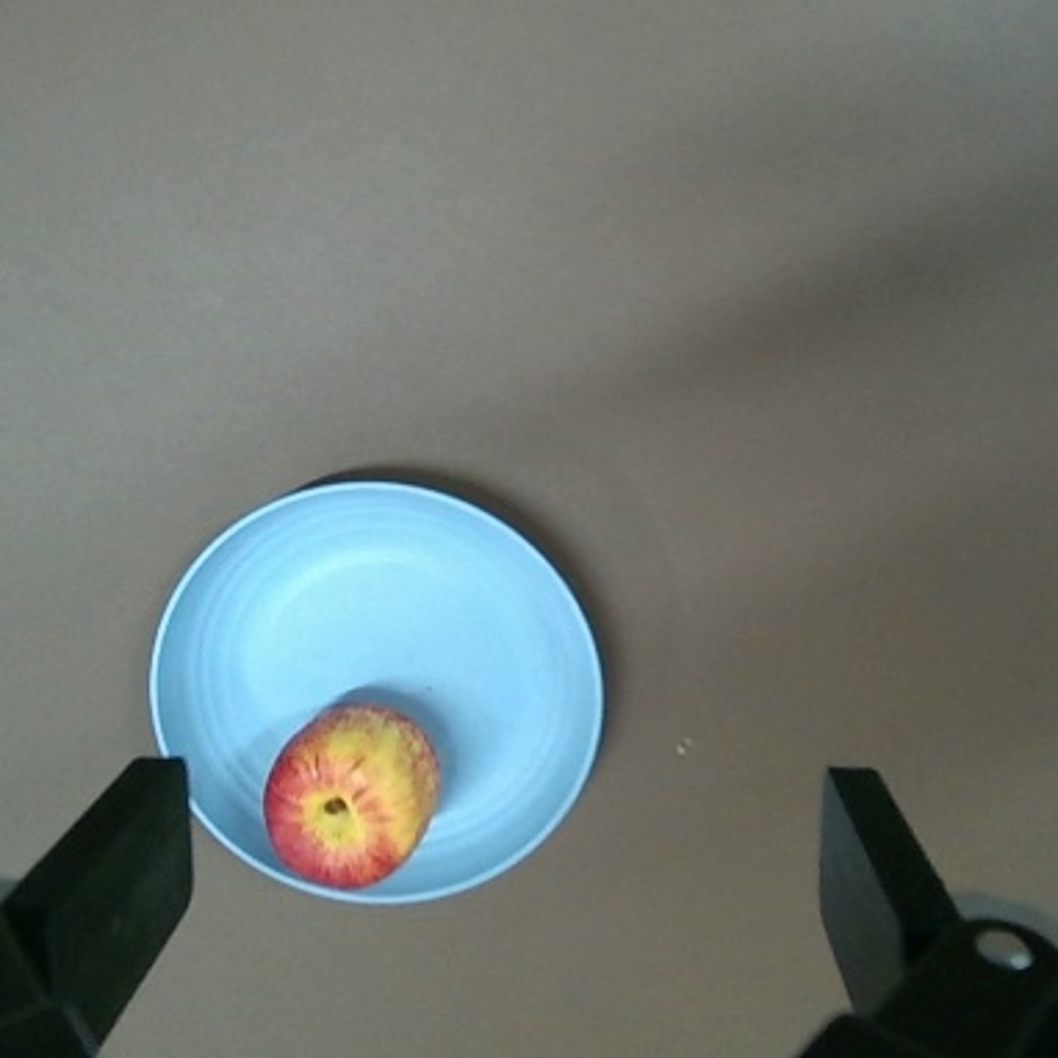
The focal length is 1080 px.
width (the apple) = 0.07 meters
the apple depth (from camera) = 0.44 meters
